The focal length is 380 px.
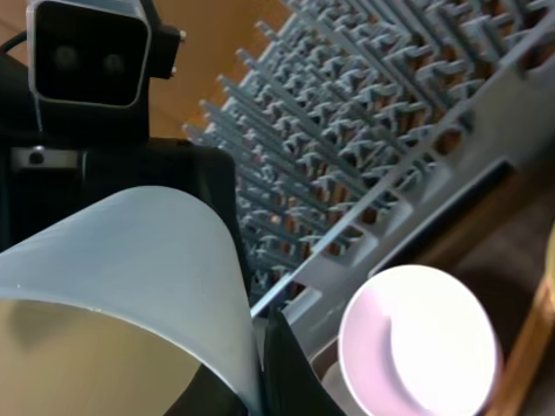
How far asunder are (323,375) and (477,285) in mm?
168

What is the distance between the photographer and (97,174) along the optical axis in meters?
0.158

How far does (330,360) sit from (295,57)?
460 mm

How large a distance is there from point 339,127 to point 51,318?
0.427 m

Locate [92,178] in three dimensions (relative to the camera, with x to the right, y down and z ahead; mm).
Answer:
(-80, -13, 158)

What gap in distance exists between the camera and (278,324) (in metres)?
0.084

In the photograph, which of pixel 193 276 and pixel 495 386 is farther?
pixel 495 386

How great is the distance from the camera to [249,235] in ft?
1.684

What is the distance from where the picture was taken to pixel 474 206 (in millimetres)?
330

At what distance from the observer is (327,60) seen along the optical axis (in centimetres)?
54.1

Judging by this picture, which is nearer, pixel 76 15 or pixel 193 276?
pixel 193 276

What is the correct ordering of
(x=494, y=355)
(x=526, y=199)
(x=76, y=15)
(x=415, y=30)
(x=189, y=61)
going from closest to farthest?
(x=76, y=15) → (x=494, y=355) → (x=526, y=199) → (x=415, y=30) → (x=189, y=61)

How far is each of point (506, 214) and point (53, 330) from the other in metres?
0.328

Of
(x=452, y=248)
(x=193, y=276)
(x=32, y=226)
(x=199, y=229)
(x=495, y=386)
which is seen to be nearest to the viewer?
(x=193, y=276)

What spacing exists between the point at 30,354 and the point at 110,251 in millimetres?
51

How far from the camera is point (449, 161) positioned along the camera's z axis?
0.972 feet

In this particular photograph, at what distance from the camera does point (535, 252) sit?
0.961 ft

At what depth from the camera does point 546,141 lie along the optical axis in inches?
12.10

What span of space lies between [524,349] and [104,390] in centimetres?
28.0

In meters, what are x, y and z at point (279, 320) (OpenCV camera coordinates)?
(0.000, 0.025, 0.086)

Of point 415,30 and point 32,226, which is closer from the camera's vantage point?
point 32,226

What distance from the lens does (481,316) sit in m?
0.257

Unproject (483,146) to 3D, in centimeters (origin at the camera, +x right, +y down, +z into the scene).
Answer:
(15.3, -4.6, 29.4)
